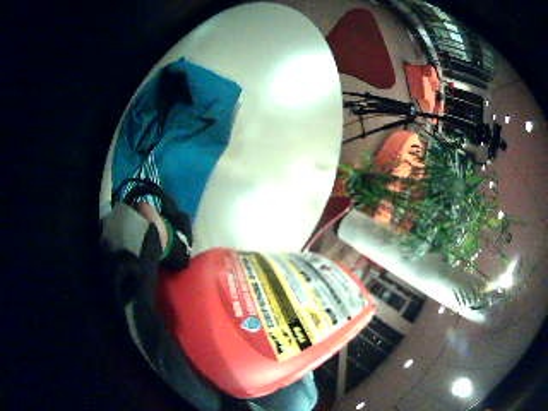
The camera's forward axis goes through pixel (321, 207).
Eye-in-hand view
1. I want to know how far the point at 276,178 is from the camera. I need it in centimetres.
29.8 cm
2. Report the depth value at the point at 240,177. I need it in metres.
0.246 m
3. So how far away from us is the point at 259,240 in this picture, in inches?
13.6 in
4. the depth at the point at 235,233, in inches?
11.5 in
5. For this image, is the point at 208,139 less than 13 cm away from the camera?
no
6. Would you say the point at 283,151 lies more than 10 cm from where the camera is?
yes
